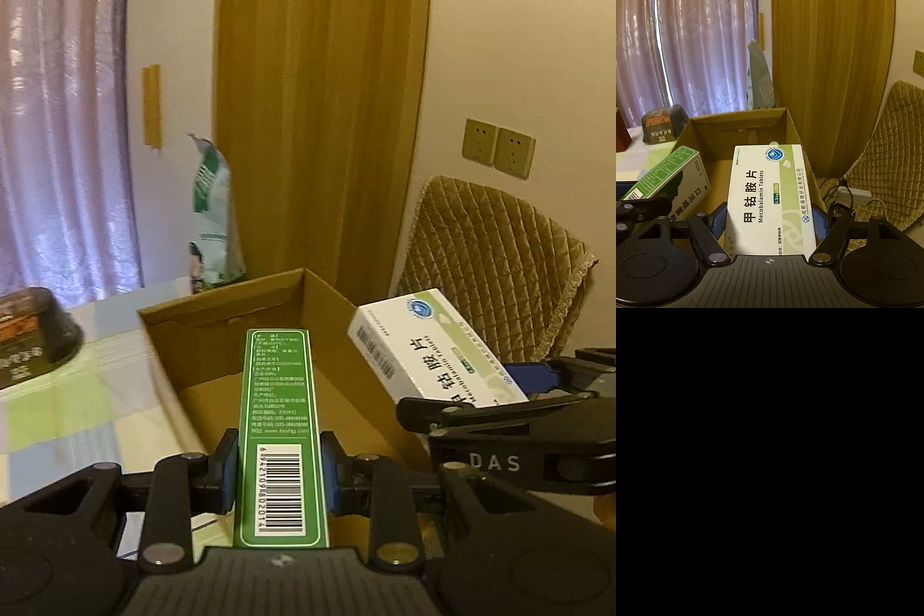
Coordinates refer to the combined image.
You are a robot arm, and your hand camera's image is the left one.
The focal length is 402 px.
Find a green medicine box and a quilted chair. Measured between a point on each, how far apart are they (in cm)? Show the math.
Green medicine box: at (278, 397), depth ≈ 15.4 cm
Quilted chair: at (500, 278), depth ≈ 68.7 cm
Difference in the image plane ≈ 44.8 cm
Depth difference = 68.7 − 15.4 = 53.3 cm
Straight-line distance = √(difference in the image plane² + depth difference²) = √(44.8² + 53.3²) = 69.6 cm
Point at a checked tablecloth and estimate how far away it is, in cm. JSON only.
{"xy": [39, 418], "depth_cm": 42.8}
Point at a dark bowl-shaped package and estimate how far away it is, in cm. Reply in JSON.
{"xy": [18, 337], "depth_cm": 45.1}
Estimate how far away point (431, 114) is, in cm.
76.0
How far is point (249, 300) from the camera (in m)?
0.461
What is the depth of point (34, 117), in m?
0.974
